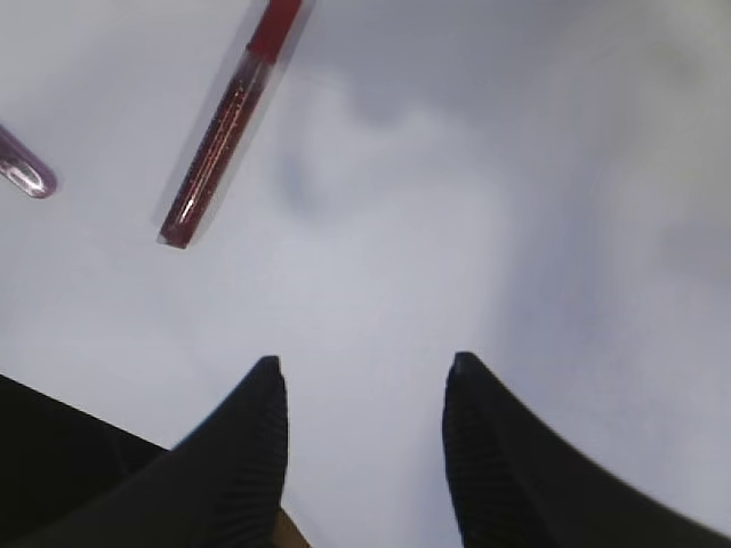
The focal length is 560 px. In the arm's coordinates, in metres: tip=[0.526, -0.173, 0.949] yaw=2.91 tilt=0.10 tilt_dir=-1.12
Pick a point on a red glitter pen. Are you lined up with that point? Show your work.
Red glitter pen: at (244, 90)
Spot straight below the gripper: (377, 194)
Error right in the image ≈ -0.058 m
Error up in the image ≈ 0.047 m
Image right, in the arm's axes = (cos(yaw), sin(yaw)) = (cos(2.91), sin(2.91)) = (-0.973, 0.230)
Image up, in the arm's axes = (-sin(yaw), cos(yaw)) = (-0.230, -0.973)
Move = error right × image right + error up × image up = -0.058 × (-0.973, 0.230) + 0.047 × (-0.230, -0.973) = (0.046, -0.059) m
Goal = tip + move = (0.526, -0.173) + (0.046, -0.059) = (0.572, -0.232) m
Distance to move = √(0.046² + (-0.059)²) = 0.075 m
Lined up (within 0.02 m)? 0.075 ≥ 0.02, so no
